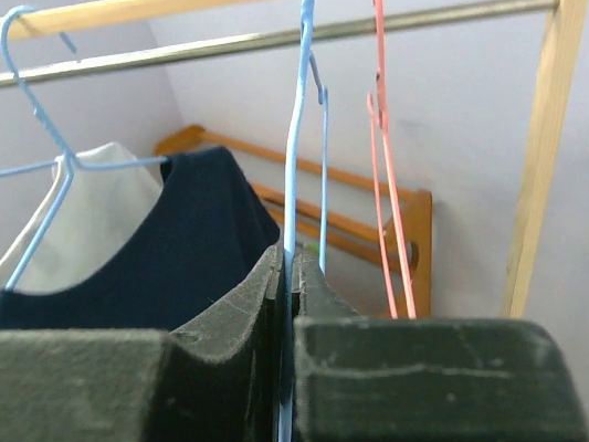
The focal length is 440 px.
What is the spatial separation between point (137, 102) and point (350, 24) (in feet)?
2.052

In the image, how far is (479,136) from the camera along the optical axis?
0.468m

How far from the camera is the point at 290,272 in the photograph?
12.1cm

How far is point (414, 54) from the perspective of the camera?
46.5 cm

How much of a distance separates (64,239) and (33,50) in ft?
1.277

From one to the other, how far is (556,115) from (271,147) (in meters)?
0.505

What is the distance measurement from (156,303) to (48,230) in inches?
4.64

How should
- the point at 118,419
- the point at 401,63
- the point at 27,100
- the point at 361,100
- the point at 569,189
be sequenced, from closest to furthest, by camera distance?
the point at 118,419
the point at 569,189
the point at 401,63
the point at 361,100
the point at 27,100

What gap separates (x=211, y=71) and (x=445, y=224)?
1.474 ft

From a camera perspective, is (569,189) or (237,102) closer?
(569,189)

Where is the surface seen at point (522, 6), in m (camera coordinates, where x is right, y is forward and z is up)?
(0.128, 0.234, 0.121)

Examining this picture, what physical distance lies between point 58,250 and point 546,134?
0.404 metres

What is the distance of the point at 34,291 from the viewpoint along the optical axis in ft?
1.194

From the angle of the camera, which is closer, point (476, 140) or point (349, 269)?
point (476, 140)

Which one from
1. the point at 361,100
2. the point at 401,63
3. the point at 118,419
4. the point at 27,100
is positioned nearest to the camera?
the point at 118,419

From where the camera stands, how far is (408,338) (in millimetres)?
33

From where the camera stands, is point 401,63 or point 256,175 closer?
point 401,63

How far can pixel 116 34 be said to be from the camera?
2.356ft

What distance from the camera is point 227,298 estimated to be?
100 mm

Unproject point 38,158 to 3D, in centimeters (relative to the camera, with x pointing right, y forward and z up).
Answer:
(-39.9, 68.2, 9.8)

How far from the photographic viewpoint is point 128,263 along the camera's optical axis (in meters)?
0.347

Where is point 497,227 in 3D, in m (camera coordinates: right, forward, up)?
(0.246, 0.517, -0.007)

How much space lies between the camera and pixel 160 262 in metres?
0.382
